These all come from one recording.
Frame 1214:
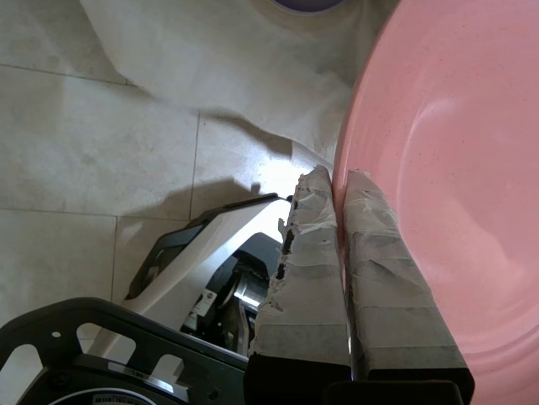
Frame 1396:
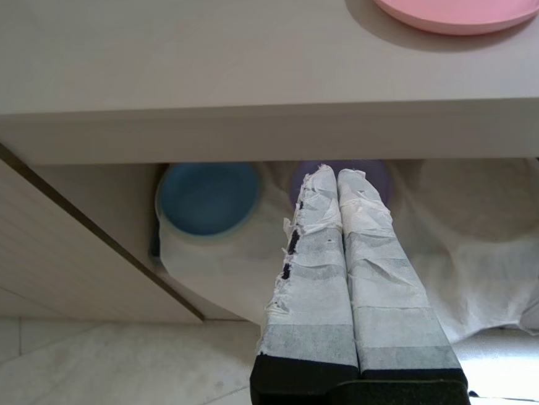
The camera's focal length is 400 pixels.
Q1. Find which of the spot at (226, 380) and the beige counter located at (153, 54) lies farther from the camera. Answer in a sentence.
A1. That would be the spot at (226, 380).

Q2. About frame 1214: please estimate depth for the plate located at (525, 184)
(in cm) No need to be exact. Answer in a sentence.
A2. The plate located at (525, 184) sits about 18 cm away.

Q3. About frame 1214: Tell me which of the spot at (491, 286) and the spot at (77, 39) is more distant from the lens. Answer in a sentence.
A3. The spot at (77, 39), it's more distant.

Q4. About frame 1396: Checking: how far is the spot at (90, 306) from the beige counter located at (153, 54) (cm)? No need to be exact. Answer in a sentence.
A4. It's about 85 cm.

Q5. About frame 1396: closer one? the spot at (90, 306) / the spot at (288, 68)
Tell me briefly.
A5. Should be the spot at (288, 68).

